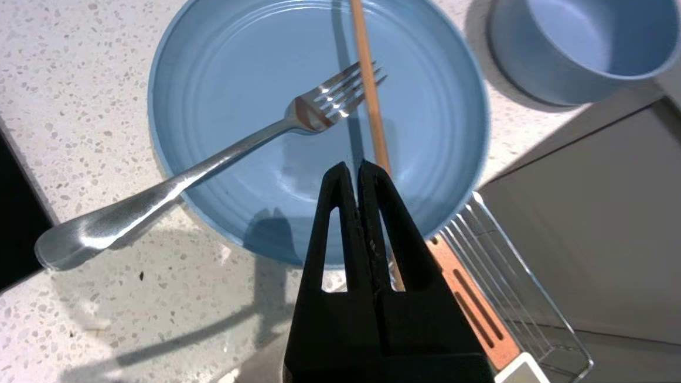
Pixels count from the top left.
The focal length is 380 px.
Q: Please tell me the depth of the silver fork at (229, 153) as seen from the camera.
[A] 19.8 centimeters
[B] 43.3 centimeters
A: A
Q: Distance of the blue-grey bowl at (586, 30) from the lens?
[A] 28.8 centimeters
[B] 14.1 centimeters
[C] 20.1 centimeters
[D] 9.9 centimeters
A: A
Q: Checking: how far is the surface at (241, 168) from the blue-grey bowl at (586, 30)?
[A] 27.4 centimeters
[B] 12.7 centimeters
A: A
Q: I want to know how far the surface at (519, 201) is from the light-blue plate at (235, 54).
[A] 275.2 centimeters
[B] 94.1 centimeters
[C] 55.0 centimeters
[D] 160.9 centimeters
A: C
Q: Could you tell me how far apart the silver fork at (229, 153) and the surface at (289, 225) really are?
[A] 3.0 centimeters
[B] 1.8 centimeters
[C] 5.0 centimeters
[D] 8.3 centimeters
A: C
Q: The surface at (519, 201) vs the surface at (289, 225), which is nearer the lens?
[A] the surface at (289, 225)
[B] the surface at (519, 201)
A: A
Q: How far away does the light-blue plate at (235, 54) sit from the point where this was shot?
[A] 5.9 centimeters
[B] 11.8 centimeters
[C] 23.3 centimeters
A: C
